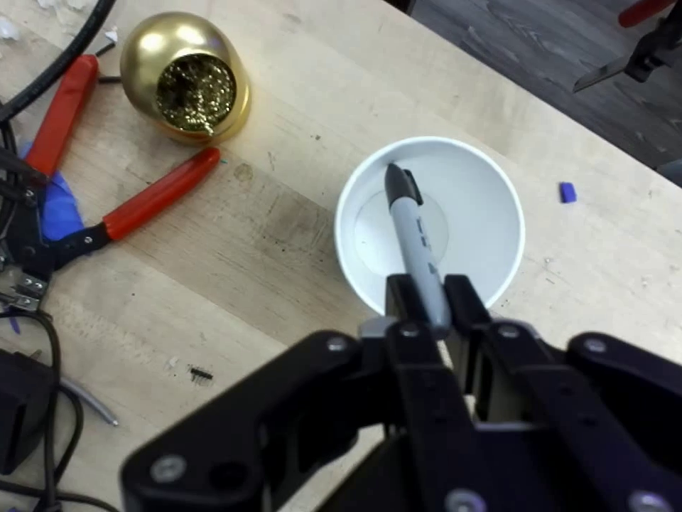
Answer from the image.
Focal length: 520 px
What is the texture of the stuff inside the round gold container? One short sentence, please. It looks like a tangle of curly, shiny gold metal shavings.
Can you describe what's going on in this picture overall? A black gripper holds a grey marker with a black cap over a white bowl on a light wooden work surface. To the left are a red-handled hand tool, some dark cables and a round gold container with curly metallic shavings inside. Small scraps are scattered around the table.
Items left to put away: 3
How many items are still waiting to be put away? 3 items
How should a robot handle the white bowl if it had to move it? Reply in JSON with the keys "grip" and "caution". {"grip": "pinch the rim or side wall gently", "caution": "keep it level and avoid squeezing hard enough to bend or crack it"}
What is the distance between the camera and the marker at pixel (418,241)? roughly 18 cm
